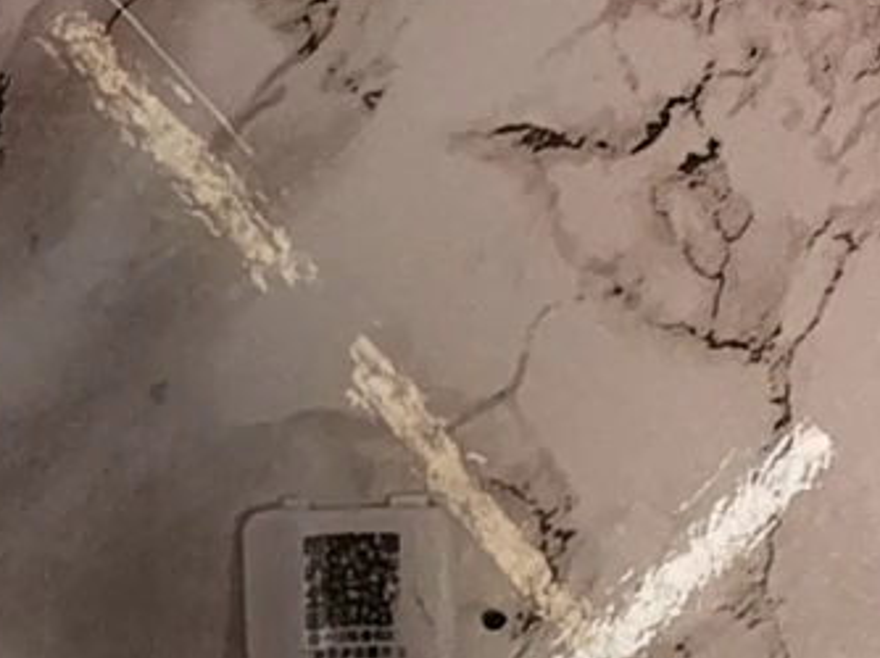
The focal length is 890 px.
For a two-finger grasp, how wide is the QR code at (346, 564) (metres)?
about 0.010 m
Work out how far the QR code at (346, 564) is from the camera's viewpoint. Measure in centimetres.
about 10.0 cm
